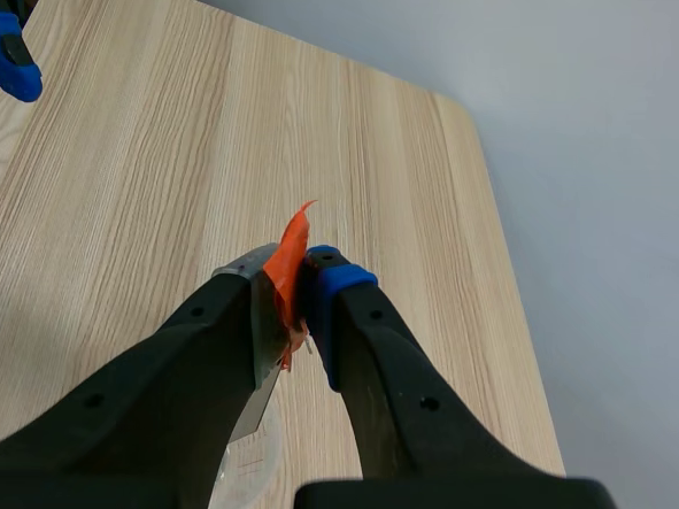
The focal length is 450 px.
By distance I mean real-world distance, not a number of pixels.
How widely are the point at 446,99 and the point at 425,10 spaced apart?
0.138 m

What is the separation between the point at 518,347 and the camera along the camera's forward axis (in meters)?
0.537

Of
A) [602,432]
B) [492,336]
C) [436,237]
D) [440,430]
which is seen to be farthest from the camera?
[602,432]

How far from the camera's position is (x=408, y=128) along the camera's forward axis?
653 millimetres

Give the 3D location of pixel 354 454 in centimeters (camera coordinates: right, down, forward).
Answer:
(1.3, 17.4, 39.1)

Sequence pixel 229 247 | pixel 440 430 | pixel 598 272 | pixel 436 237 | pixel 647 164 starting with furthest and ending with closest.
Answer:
1. pixel 598 272
2. pixel 647 164
3. pixel 436 237
4. pixel 229 247
5. pixel 440 430

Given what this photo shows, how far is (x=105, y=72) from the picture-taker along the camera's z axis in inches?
18.53

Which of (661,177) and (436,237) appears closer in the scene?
(436,237)

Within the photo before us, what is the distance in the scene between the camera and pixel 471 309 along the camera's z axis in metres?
0.533

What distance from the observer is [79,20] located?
1.609 feet

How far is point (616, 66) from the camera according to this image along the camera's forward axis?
23.92 inches

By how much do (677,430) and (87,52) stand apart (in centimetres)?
120.4

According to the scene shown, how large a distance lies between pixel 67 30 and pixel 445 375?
544 millimetres

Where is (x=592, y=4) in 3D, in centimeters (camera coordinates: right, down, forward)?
(33.4, -33.1, 58.1)

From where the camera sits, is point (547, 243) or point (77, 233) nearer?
point (77, 233)

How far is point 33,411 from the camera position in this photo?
30.8cm

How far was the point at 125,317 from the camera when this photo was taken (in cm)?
36.4

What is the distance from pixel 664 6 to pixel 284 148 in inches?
19.86

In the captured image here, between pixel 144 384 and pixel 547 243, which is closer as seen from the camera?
pixel 144 384

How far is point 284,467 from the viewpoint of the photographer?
360 mm

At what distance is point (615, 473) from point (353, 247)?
103.8 centimetres

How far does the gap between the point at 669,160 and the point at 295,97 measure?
0.542 metres

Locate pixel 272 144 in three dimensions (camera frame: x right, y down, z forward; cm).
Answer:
(-7.7, -12.8, 52.3)
